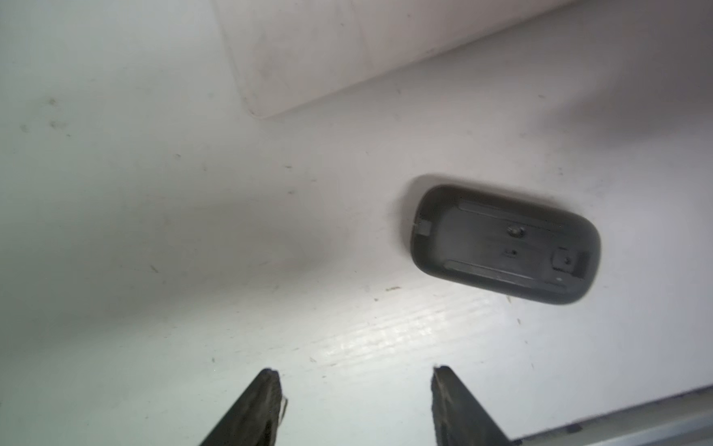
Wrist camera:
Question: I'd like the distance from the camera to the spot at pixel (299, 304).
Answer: Approximately 18.9 cm.

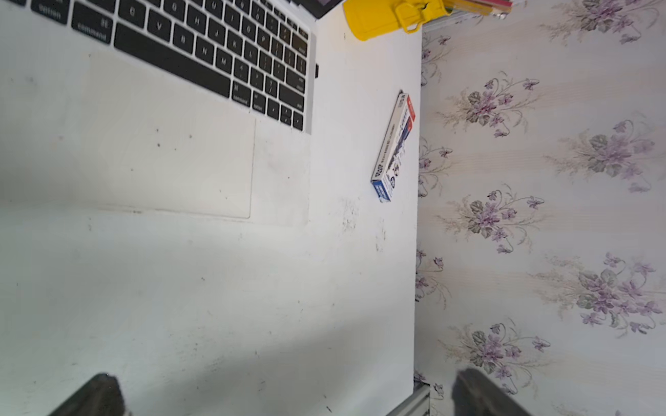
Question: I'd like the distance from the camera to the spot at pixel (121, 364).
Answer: Approximately 20.7 cm.

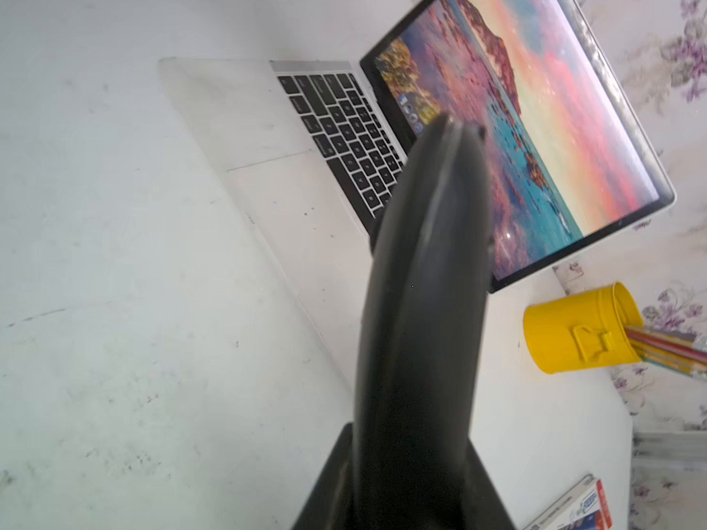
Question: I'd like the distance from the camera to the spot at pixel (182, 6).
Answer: Approximately 27.5 cm.

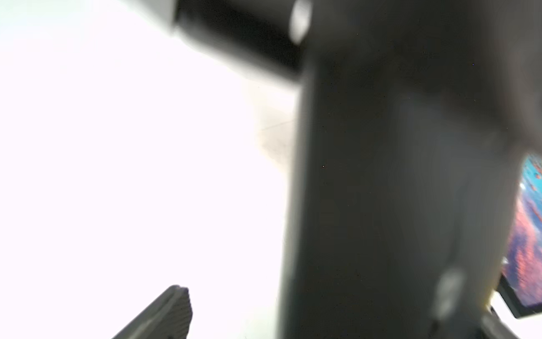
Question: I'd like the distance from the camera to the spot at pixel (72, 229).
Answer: Approximately 21.2 cm.

